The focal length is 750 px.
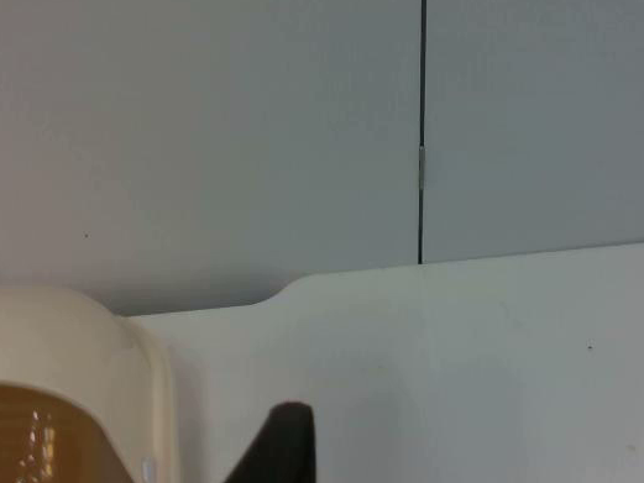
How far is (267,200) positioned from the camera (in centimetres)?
47.8

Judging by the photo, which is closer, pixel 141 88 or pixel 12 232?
pixel 141 88

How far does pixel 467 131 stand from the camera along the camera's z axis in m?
0.445

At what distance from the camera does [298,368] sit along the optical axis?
44.3cm

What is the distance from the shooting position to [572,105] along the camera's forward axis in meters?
0.435

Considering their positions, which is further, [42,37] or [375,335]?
[375,335]

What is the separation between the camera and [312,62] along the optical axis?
15.83 inches

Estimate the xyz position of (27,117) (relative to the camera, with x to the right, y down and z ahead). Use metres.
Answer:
(-0.156, -0.066, 0.411)

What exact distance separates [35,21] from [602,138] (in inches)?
12.71

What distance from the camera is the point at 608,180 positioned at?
0.479 meters

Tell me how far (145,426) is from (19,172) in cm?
16.4

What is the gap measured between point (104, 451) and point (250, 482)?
0.311m

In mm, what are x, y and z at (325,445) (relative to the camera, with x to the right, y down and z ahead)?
(2, 111, 410)

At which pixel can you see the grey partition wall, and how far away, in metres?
(200, 93), 0.409 metres

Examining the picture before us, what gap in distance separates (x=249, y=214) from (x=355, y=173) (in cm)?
7.6

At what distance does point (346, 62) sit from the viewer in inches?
15.88

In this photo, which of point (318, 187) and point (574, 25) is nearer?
point (574, 25)

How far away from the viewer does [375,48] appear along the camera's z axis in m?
0.398
